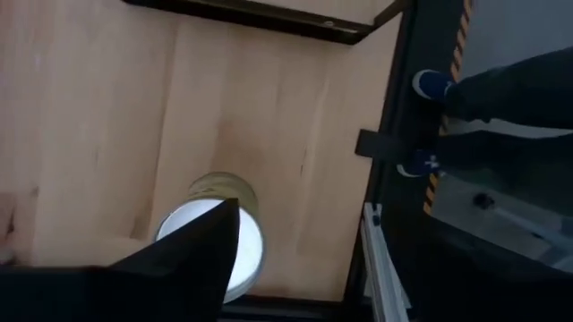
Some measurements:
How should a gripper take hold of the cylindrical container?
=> Grip it gently around its sides.
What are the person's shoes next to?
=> The shoes are next to a strip with orange and black stripes.
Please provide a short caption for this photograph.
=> Pale-topped can on a wooden surface
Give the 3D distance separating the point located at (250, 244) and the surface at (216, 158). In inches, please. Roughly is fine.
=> 4
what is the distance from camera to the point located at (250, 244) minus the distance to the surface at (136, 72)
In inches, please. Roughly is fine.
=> -3
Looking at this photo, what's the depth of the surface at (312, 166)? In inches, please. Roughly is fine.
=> 11
